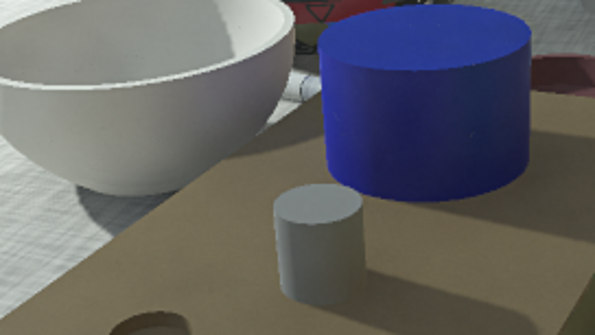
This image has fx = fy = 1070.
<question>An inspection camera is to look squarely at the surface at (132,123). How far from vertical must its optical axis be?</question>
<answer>78 degrees</answer>
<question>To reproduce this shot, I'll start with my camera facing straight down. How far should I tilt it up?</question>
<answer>65 degrees</answer>
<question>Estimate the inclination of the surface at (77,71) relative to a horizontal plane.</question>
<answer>62 degrees</answer>
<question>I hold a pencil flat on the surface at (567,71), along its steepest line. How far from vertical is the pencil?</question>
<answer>2 degrees</answer>
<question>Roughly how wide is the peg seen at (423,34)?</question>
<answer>0.053 m</answer>
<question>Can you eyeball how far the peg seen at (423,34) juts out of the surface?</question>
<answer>0.034 m</answer>
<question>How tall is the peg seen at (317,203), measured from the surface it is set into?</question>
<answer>0.019 m</answer>
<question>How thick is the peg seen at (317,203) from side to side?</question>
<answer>0.019 m</answer>
